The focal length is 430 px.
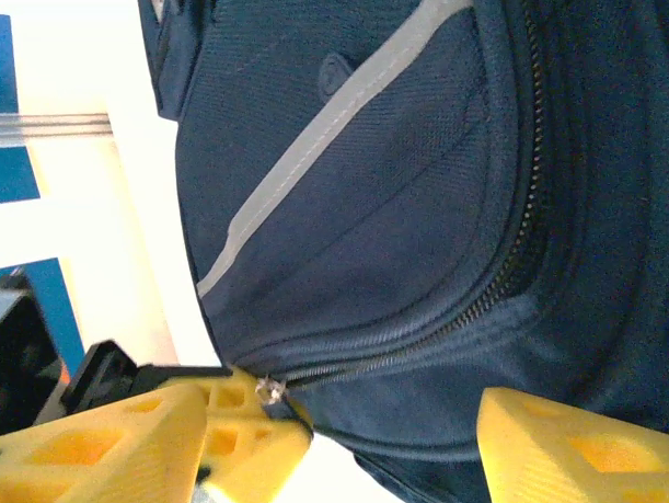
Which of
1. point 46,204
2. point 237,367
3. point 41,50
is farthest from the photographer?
point 46,204

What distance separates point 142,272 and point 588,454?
838 mm

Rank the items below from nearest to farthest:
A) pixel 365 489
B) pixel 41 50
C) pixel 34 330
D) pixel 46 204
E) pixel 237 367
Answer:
pixel 34 330 → pixel 237 367 → pixel 365 489 → pixel 41 50 → pixel 46 204

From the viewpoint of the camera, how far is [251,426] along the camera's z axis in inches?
6.19

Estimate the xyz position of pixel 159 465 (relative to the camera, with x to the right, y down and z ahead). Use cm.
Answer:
(-3.0, 3.6, 7.2)

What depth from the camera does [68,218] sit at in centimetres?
76.2

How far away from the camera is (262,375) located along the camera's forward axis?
17.5 cm

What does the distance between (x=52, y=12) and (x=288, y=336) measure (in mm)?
618

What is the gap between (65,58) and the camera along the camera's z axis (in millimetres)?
634

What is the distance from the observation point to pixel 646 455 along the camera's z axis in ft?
0.210

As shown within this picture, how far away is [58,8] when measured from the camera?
0.543 meters

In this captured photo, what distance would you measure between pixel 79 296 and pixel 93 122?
0.327 m

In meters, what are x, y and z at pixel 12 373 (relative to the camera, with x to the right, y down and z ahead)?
(-0.105, 0.040, 0.139)

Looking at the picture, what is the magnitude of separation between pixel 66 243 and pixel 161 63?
614 millimetres

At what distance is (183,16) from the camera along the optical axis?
0.223 metres

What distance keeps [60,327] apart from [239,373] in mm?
689

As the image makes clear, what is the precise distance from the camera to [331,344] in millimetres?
137

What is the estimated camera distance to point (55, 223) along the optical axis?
29.50 inches

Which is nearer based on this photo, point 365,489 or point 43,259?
point 365,489

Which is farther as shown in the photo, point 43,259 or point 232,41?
point 43,259

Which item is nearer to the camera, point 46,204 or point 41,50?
point 41,50

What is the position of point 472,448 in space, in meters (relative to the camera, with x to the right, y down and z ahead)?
(0.043, 0.062, 0.134)

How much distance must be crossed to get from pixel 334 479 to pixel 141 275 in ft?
1.866
